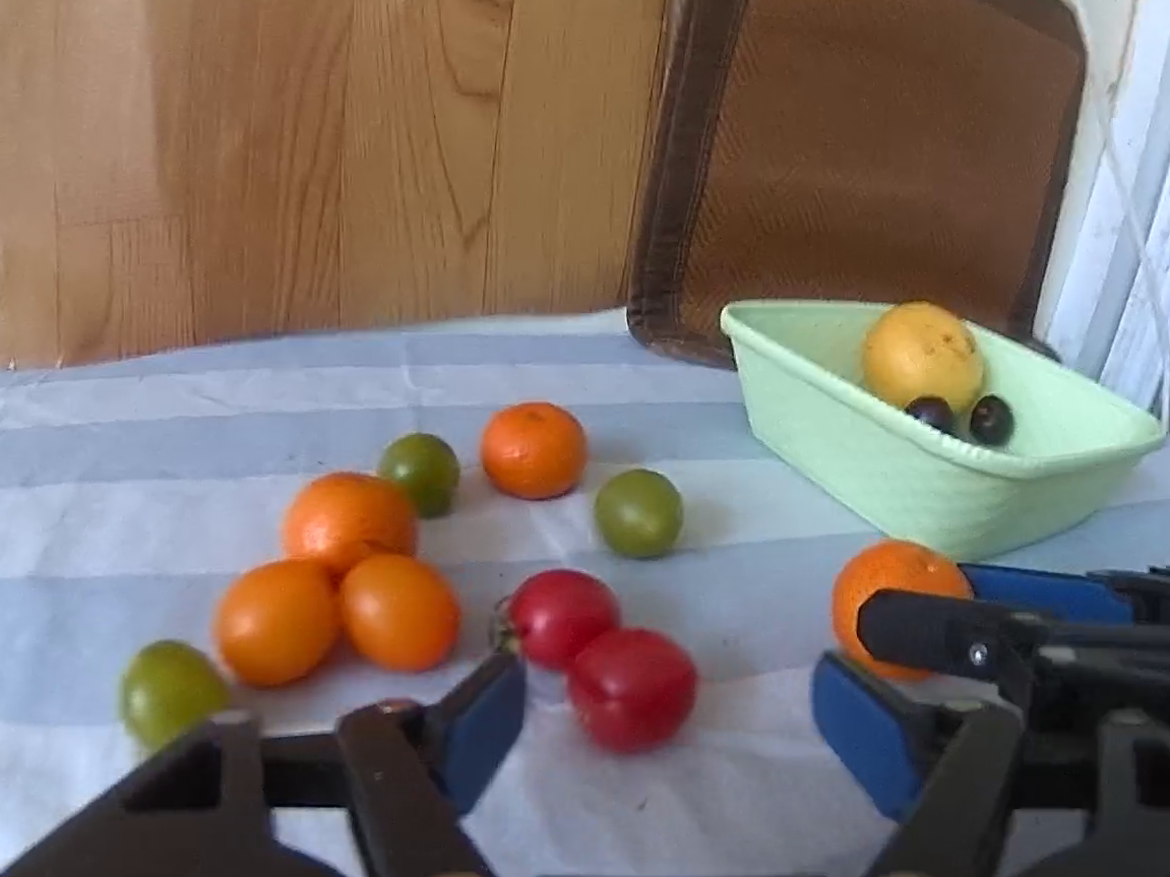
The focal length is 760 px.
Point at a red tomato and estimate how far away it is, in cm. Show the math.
Position in the image: (632, 688)
Endpoints: (586, 735), (676, 645)
Size in pixels = sqrt((676 - 586)^2 + (735 - 645)^2) = 127 px
True size ≈ 3.0 cm
Depth = focal length * true size / size in pixels = 760 * 3.0 / 127 = 18.0 cm
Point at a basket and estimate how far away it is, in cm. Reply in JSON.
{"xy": [1049, 464], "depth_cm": 23.4}
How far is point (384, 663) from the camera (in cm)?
17.8
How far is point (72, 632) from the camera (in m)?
0.163
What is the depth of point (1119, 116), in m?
0.547
